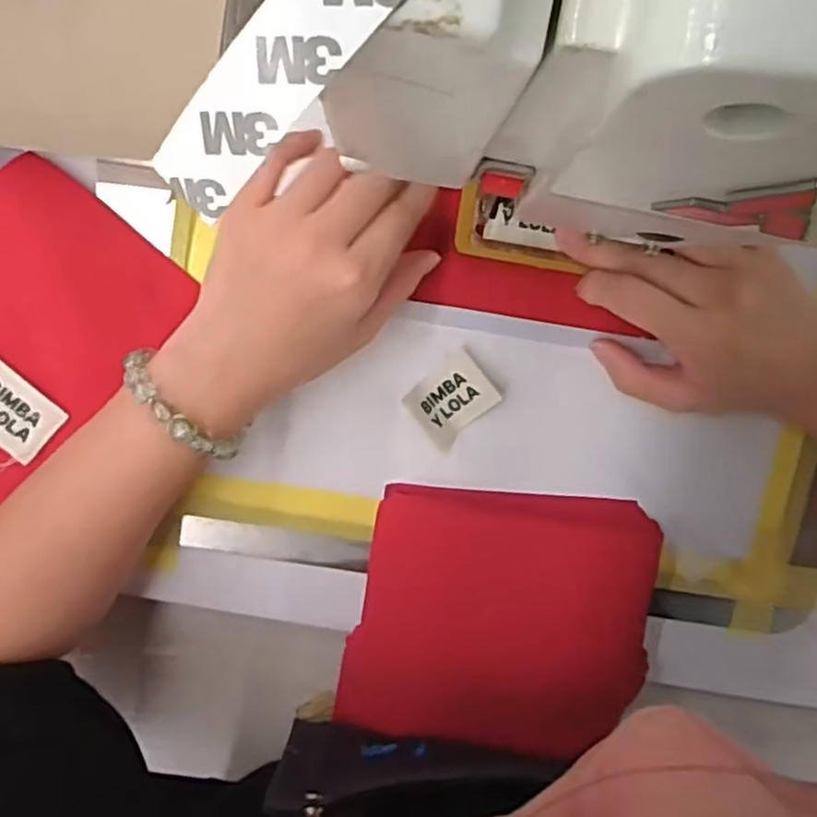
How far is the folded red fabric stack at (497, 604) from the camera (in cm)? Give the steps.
Edges: (346, 640), (644, 679)
Physical size: about 16.4 cm
Apparent size = sqrt((644 - 346)^2 + (679 - 640)^2) = 301 px
Focal length: about 690 px
Distance from the camera = focal length * physical size / apparent size = 690 * 16.4 / 301 = 37.6 cm
